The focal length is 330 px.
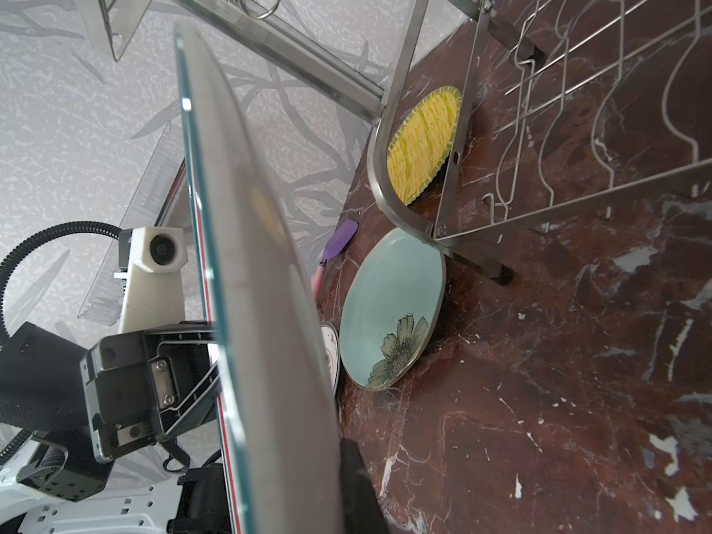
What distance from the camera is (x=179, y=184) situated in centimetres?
59.4

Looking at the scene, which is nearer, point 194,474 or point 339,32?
point 194,474

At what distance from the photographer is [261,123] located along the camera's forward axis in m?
0.732

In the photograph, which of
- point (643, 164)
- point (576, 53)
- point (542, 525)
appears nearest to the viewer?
point (542, 525)

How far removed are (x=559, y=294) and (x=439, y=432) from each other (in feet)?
0.486

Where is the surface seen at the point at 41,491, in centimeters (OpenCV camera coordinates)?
(-27.0, 18.1, 25.6)

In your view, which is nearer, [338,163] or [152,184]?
[152,184]

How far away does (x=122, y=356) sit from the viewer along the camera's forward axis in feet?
0.631

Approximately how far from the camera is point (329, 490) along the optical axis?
67 mm

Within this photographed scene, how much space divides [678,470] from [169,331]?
28.0 cm

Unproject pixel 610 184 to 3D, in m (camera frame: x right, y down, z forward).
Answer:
(0.179, -0.055, 0.261)

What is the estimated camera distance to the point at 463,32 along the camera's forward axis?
1.771 ft

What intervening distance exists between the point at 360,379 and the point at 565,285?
9.18 inches

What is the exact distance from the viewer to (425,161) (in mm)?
481

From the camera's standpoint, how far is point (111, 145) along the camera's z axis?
1.982 feet

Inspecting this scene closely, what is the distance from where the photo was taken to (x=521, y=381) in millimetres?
264

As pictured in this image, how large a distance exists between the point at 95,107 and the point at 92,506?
633mm

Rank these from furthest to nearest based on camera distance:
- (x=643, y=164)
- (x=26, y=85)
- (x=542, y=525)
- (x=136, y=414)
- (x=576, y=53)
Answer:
(x=26, y=85)
(x=576, y=53)
(x=643, y=164)
(x=542, y=525)
(x=136, y=414)

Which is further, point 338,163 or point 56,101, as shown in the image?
point 338,163

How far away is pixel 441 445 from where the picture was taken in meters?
0.301

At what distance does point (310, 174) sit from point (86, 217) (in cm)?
47.3

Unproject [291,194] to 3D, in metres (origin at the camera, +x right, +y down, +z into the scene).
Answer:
(-0.156, -0.159, 0.769)

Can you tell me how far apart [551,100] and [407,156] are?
0.738 ft
